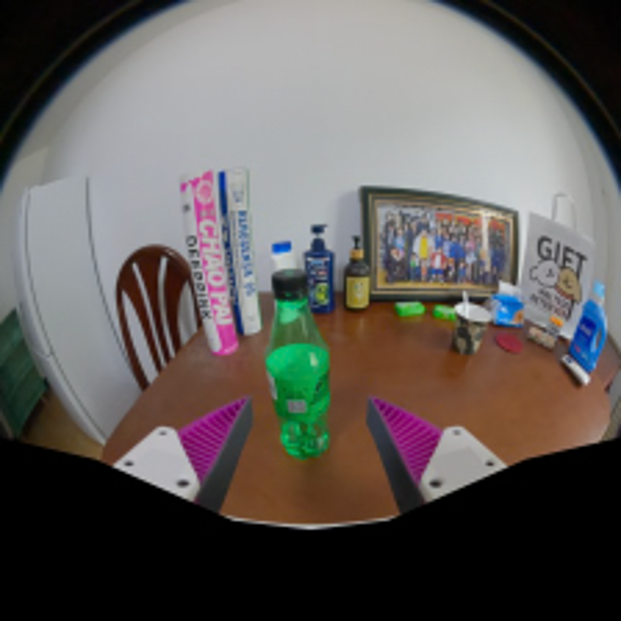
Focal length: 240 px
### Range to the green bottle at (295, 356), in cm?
about 21.3 centimetres

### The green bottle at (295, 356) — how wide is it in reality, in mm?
about 57 millimetres

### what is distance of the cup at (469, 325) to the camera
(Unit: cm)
about 42.8 centimetres

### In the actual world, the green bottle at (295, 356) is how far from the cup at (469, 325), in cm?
about 40.8 centimetres

